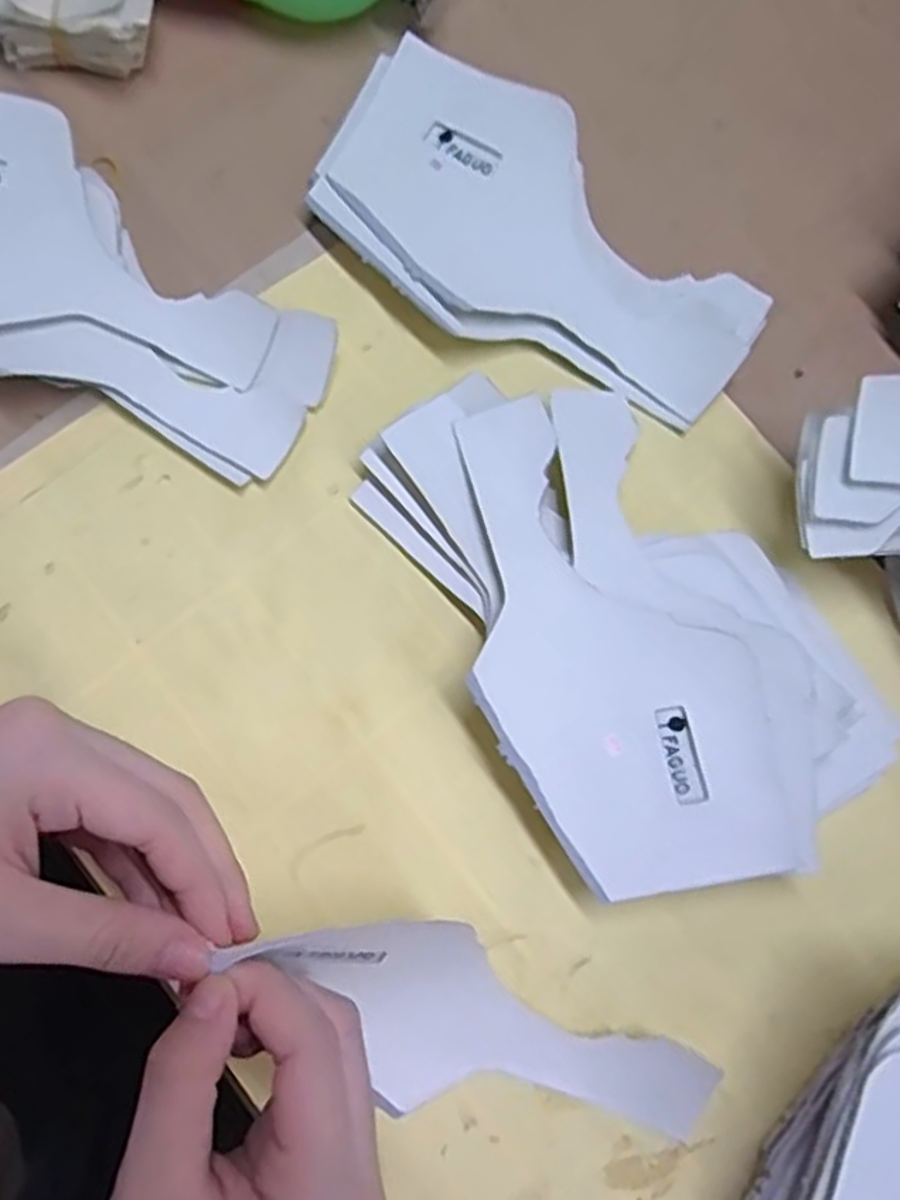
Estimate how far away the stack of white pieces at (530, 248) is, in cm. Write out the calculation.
Edge pixels: (360, 90), (715, 401)
Real size ≈ 20.0 cm
Size in the image = √((715 − 360)² + (401 − 90)²) = 472 px
Focal length ≈ 850 px
Distance from the camera = focal length × real size / size in the image = 850 × 20.0 / 472 = 36.0 cm
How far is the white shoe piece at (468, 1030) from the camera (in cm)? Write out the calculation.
Edge pixels: (213, 960), (719, 1081)
Real size ≈ 17.3 cm
Size in the image = √((719 − 213)² + (1081 − 960)²) = 520 px
Distance from the camera = focal length × real size / size in the image = 850 × 17.3 / 520 = 28.3 cm
